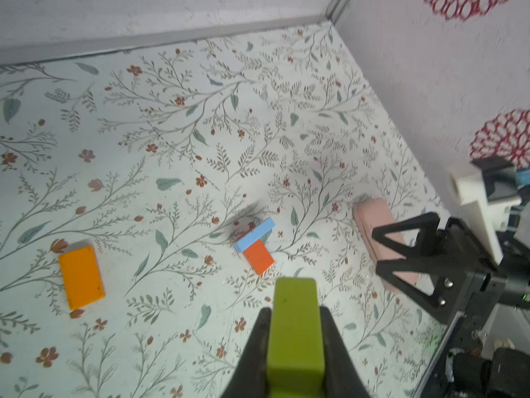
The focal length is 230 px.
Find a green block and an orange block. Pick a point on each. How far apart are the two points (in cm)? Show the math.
Green block: at (294, 360), depth ≈ 6.3 cm
Orange block: at (81, 275), depth ≈ 26.1 cm
Gap in the image plane ≈ 24.4 cm
Depth gap = 26.1 - 6.3 = 19.8 cm
Distance = √(gap in the image plane² + depth gap²) = √(24.4² + 19.8²) = 31.4 cm
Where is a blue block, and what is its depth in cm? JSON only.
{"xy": [264, 227], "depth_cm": 33.5}
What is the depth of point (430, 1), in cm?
50.8
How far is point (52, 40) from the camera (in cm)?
34.2
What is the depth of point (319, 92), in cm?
53.0
